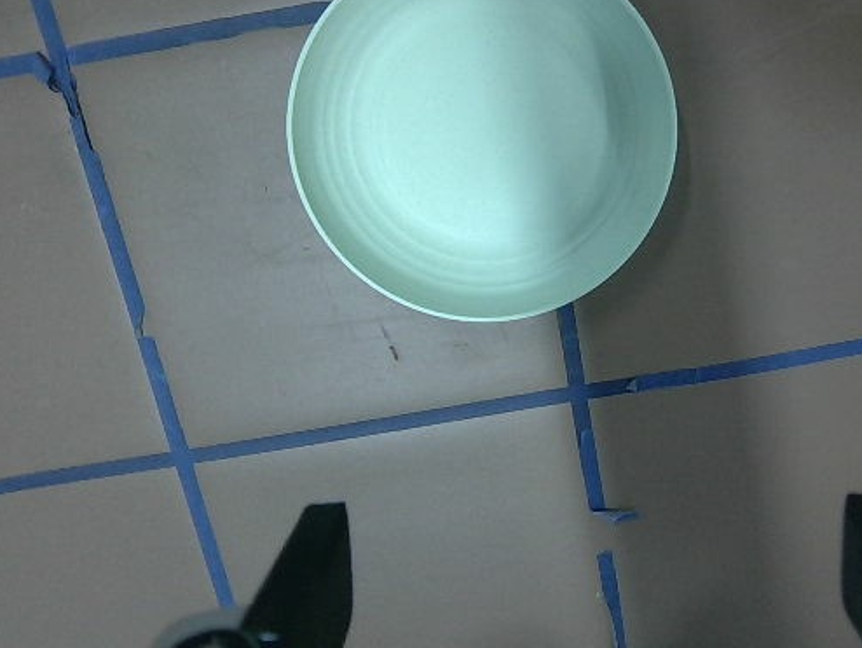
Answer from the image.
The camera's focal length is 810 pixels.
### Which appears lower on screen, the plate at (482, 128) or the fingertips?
In the picture, the fingertips appear lower than the plate at (482, 128).

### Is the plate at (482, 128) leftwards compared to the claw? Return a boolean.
True

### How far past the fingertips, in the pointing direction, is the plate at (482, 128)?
Around 285 mm to go.

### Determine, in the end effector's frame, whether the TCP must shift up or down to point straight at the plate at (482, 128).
Move up.

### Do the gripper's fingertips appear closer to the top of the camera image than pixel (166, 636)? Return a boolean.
True.

